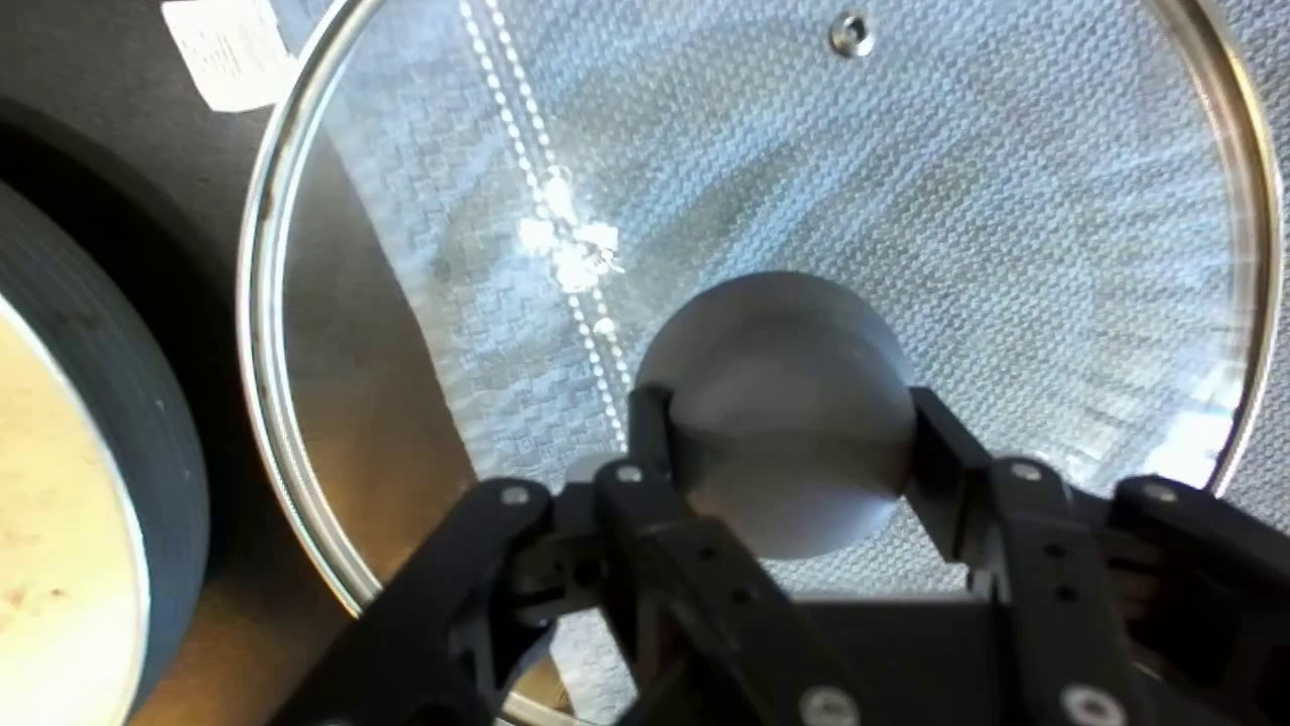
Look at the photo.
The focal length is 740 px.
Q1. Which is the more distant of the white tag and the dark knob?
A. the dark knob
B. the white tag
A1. B.

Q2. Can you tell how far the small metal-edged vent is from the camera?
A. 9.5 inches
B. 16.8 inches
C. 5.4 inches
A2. A.

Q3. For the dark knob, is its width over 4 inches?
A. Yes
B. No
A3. B.

